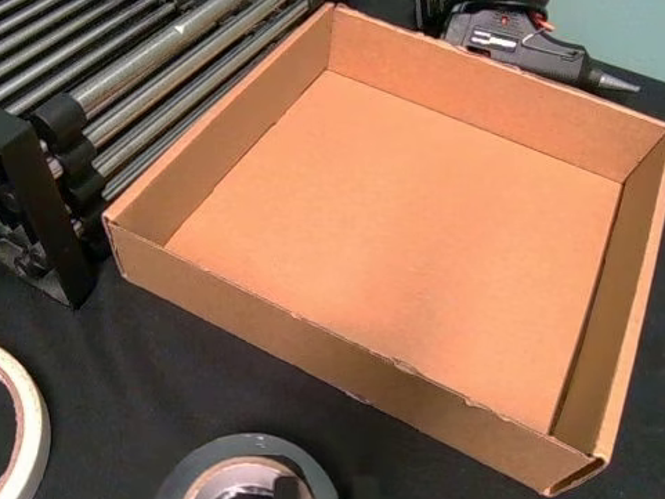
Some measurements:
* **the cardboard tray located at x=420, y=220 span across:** 20.1 centimeters
